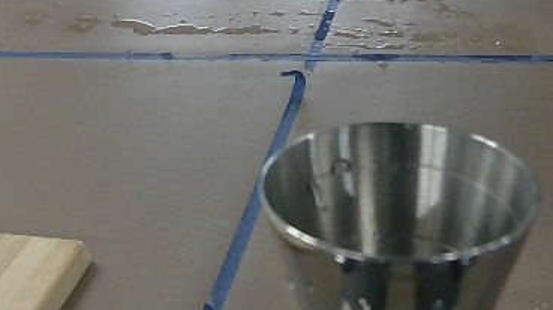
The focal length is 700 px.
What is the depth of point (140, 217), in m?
0.454
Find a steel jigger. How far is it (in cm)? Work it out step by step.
Position in the image: (375, 289)
Opposite edges: (286, 265), (511, 265)
Size in pixels = 511 - 286 = 225 px
Real size ≈ 6.0 cm
Distance from the camera = focal length · real size / size in pixels = 700 · 6.0 / 225 = 18.7 cm
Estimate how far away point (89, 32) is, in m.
0.694
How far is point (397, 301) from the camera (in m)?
0.172
